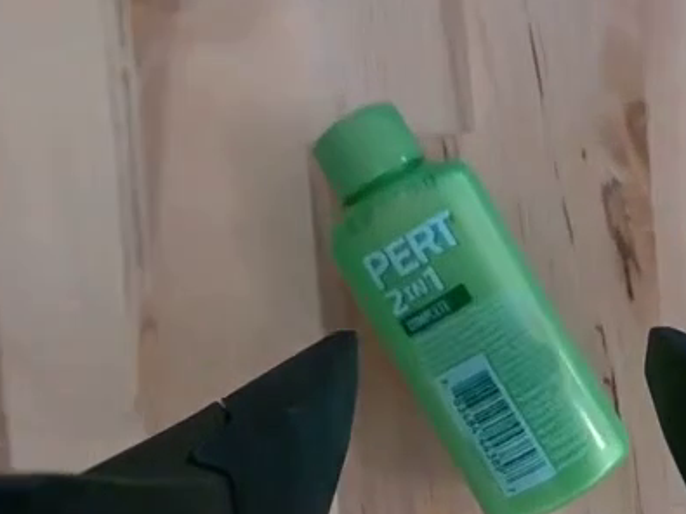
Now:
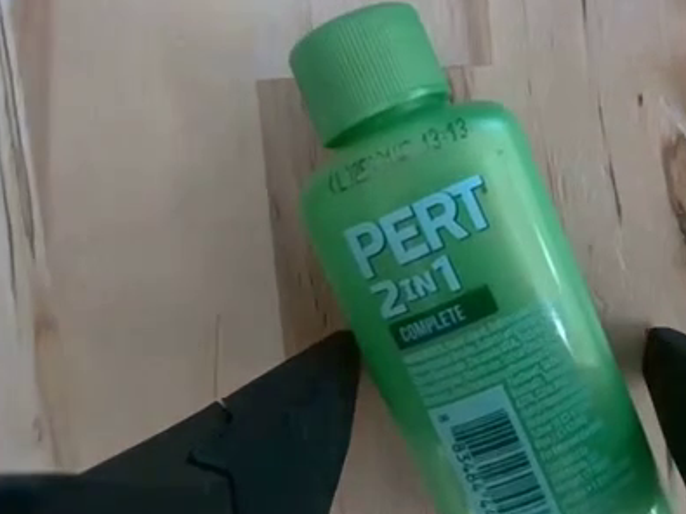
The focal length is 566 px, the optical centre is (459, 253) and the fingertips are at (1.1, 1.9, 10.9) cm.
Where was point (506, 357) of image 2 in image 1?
[482, 333]
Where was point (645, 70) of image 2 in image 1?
[586, 133]
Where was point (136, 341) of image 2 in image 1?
[213, 337]
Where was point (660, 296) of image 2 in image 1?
[605, 297]
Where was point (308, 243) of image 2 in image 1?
[337, 270]
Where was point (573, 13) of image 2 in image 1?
[533, 93]
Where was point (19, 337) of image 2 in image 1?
[129, 333]
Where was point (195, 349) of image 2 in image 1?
[254, 342]
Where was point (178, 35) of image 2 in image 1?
[254, 117]
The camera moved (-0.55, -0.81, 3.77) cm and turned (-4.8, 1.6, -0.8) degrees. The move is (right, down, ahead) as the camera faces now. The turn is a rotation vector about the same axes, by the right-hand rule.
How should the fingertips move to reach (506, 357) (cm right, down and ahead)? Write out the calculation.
Match in image 1: (482, 333)
Lens distortion: small
With the camera's turn undone = (482, 333) rotated by (4.8, -1.6, 0.8) degrees = (465, 285)
Shift in y = 285 - 357 = -72 px
Pixels from centre = 285 - 253 = 32 px
Depth = (focal length · move down - pixels from centre · move ahead) / shift = (566 · (-0.81) - 32 · 3.77) / (-72) = (-458.46 - 120.64) / (-72) = -579.1 / (-72) = 8.0 cm
Right of the camera = (x - centre x) · depth / focal length = (506 - 459) · 8.0 / 566 = 0.7 cm
Down from the camera = (y - centre y) · depth / focal length = (357 - 253) · 8.0 / 566 = 1.5 cm
From the fingertips = (right, down, depth) - fingertips = (0.7, 1.5, 8.0) - (1.1, 1.9, 10.9) = (-0.4, -0.4, -2.9) cm
Would closing now pinch that exact spot? maybe
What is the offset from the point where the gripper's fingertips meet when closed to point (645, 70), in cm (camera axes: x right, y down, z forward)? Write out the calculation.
Match in image 1: (586, 133)
Lens distortion: small
With the camera's turn undone = (586, 133) rotated by (4.8, -1.6, 0.8) degrees = (574, 85)
Shift in x = 574 - 645 = -71 px
Pixels from centre = 574 - 459 = 115 px
Depth = (focal length · move right - pixels from centre · move ahead) / shift = (566 · (-0.55) - 115 · 3.77) / (-71) = (-311.3 - 433.55) / (-71) = -744.85 / (-71) = 10.5 cm
Right of the camera = (x - centre x) · depth / focal length = (645 - 459) · 10.5 / 566 = 3.5 cm
Down from the camera = (y - centre y) · depth / focal length = (70 - 253) · 10.5 / 566 = -3.4 cm
From the fingertips = (right, down, depth) - fingertips = (3.5, -3.4, 10.5) - (1.1, 1.9, 10.9) = (2.4, -5.3, -0.4) cm
Would closing now pinch that exact spot? no
